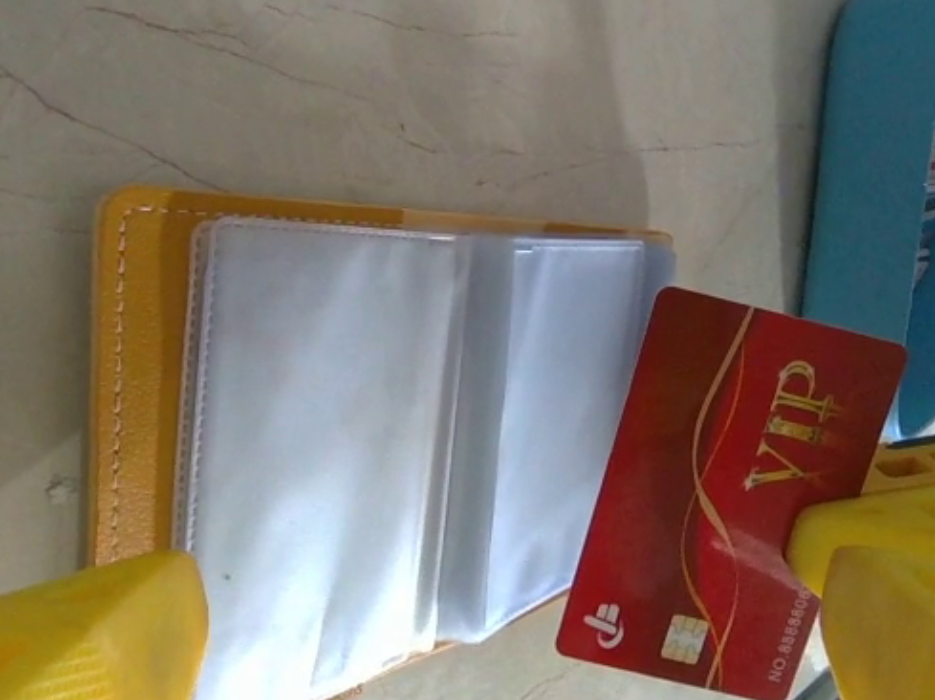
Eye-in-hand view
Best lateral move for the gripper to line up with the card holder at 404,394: left.
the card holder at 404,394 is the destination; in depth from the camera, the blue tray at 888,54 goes closer
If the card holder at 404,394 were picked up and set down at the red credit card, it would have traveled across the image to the right.
